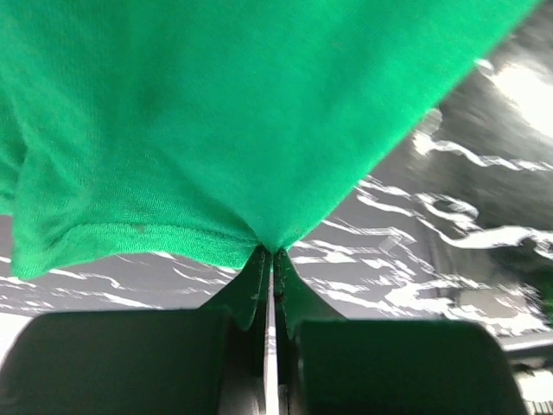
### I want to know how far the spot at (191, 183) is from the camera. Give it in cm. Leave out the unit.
11.6

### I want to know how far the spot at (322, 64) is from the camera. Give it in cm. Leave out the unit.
8.1

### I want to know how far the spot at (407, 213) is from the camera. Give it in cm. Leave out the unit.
13.4

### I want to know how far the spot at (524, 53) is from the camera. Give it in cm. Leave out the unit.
7.6

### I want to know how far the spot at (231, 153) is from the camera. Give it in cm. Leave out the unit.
10.6

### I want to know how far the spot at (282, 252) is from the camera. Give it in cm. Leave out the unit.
13.0

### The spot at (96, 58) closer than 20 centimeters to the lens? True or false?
true

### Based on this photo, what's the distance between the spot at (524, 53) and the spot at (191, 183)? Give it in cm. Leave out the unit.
9.8

